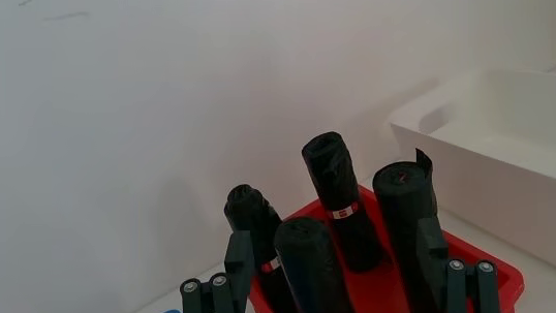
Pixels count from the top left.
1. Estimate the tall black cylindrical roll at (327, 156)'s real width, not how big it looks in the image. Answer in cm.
approx. 3.7 cm
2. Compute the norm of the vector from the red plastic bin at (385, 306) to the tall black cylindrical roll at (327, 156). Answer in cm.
approx. 16.2 cm
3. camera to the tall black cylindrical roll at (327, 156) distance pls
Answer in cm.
approx. 38.8 cm
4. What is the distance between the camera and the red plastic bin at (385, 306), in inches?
approx. 15.8 in
